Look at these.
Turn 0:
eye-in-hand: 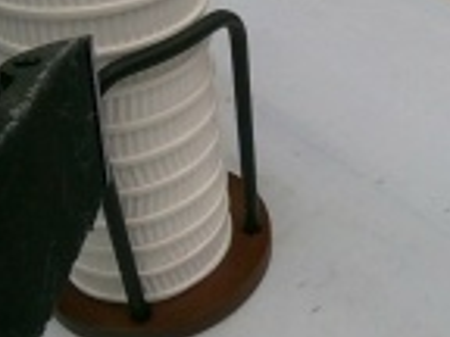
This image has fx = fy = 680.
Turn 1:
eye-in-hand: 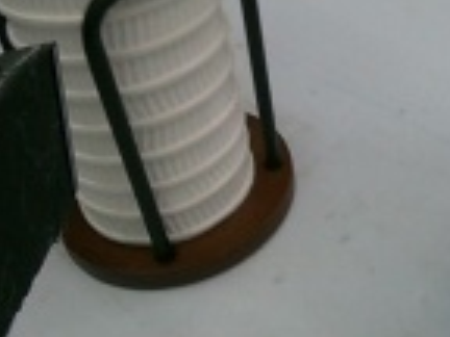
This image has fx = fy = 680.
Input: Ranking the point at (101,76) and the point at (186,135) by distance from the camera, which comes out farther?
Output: the point at (186,135)
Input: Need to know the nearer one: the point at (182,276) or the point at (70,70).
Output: the point at (70,70)
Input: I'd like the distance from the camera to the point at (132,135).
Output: ~23.3 cm
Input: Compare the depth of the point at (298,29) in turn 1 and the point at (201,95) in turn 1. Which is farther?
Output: the point at (298,29) in turn 1
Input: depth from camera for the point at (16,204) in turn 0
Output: ~8.0 cm
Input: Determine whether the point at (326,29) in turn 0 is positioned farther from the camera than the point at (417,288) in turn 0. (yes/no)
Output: yes
